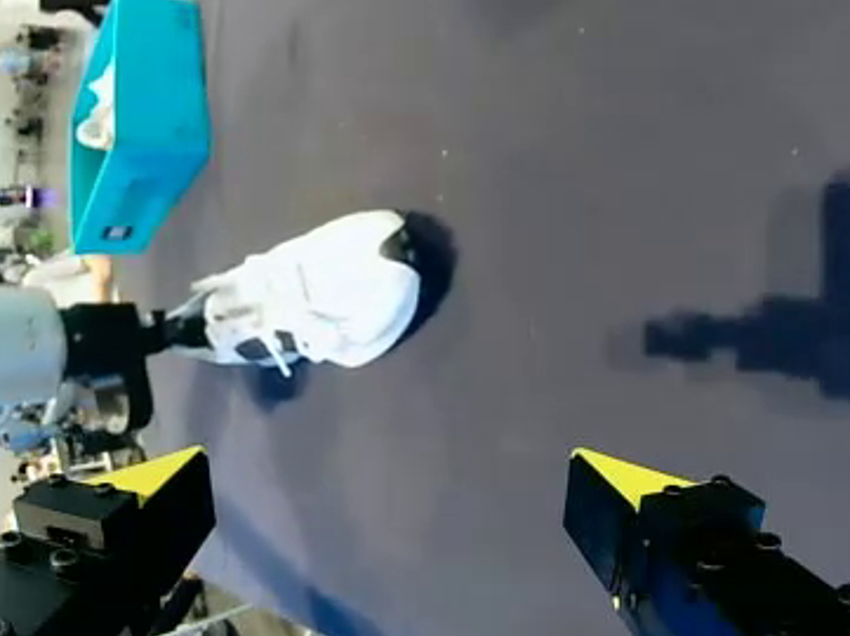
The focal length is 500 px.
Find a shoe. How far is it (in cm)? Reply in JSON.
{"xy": [328, 297], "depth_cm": 34.8}
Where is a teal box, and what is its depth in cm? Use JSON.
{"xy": [125, 191], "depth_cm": 63.0}
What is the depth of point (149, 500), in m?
0.08
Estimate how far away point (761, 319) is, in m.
0.20
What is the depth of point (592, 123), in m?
0.27
